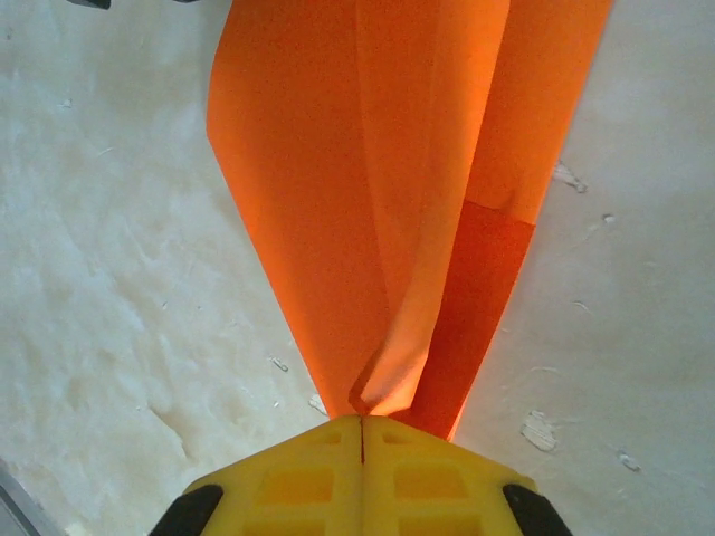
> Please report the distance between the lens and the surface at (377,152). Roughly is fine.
approx. 0.10m
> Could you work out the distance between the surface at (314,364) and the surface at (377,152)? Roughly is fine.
approx. 0.06m
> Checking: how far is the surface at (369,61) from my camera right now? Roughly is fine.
approx. 0.10m
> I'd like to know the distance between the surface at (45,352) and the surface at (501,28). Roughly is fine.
approx. 0.21m
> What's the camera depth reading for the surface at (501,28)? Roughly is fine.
approx. 0.09m
